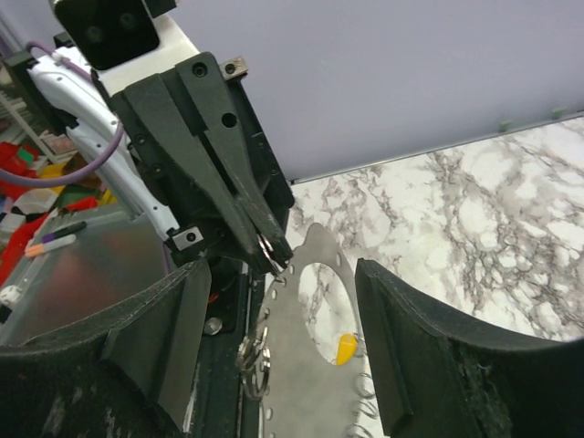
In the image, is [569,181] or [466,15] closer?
[569,181]

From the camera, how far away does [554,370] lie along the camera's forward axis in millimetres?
39

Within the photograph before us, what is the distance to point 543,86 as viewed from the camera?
689mm

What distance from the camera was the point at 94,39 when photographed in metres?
0.183

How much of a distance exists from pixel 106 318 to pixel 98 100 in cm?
36.5

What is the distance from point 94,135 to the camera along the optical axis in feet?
1.495

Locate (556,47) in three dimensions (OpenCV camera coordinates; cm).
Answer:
(47.6, -31.6, 64.4)

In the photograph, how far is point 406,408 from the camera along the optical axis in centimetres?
8.3

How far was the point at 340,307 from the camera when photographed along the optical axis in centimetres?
51.6

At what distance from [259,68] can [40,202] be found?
1.964 meters

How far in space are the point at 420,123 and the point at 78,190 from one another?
1992mm

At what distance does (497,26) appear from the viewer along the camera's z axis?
61.9 cm

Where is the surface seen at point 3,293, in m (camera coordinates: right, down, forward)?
(-0.602, 0.148, 0.730)

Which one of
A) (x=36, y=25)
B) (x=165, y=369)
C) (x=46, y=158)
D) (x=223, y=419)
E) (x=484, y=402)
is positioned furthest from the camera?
(x=46, y=158)

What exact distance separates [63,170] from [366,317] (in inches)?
100.56

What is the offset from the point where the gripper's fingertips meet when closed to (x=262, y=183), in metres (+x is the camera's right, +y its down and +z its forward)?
(-0.012, -0.040, 0.048)

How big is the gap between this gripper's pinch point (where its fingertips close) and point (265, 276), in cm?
46.8

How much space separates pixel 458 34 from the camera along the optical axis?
2.051ft

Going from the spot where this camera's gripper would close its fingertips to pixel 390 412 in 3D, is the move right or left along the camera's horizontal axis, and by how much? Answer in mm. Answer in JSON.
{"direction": "right", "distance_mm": 32}

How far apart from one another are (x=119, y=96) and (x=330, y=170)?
0.647 metres

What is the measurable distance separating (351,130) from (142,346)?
71.2 cm

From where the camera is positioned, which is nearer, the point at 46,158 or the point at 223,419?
the point at 223,419

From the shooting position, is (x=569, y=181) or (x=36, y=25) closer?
(x=569, y=181)

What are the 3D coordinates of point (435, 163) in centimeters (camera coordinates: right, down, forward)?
(27.1, -11.1, 68.5)

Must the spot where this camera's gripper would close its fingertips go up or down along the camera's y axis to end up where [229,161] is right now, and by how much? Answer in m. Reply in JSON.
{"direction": "up", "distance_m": 0.047}

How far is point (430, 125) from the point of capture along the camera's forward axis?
740mm

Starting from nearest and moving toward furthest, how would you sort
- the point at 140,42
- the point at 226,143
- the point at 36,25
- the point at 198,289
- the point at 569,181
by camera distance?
the point at 198,289, the point at 226,143, the point at 140,42, the point at 569,181, the point at 36,25
